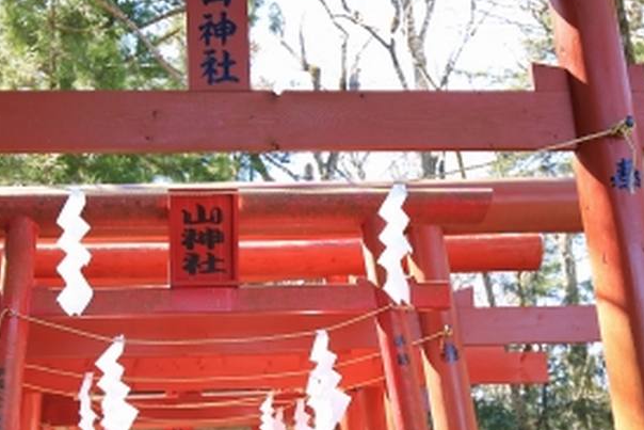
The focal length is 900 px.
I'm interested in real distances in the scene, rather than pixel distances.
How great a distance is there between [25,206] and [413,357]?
269 centimetres

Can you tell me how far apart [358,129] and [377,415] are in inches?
195

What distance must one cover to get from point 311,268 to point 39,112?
12.7 ft

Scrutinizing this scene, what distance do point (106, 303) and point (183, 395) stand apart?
5.29m

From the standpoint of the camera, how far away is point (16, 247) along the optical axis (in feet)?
18.7

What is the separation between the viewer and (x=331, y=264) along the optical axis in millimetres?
7458

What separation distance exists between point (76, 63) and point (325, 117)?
7.82 metres

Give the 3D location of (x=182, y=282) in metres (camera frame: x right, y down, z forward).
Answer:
(-0.84, 0.40, 5.36)

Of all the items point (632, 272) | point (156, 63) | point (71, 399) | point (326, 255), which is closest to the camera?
point (632, 272)

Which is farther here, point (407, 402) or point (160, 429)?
point (160, 429)

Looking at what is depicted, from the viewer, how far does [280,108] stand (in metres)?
4.05

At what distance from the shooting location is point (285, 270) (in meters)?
7.34

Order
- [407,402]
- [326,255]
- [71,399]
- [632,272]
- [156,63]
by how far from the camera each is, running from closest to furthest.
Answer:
[632,272] → [407,402] → [326,255] → [71,399] → [156,63]

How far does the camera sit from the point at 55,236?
6.43m

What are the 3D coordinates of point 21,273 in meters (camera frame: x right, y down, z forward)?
(-1.92, 0.37, 5.61)

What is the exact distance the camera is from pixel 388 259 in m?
5.28

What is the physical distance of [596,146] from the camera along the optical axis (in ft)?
13.7

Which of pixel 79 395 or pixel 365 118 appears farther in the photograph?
pixel 79 395

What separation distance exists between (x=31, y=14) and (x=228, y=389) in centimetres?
537

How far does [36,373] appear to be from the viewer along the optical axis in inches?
318

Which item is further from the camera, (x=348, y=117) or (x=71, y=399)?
(x=71, y=399)

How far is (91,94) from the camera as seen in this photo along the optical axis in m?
3.89

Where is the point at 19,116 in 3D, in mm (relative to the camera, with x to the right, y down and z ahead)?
(-1308, -427, 3850)
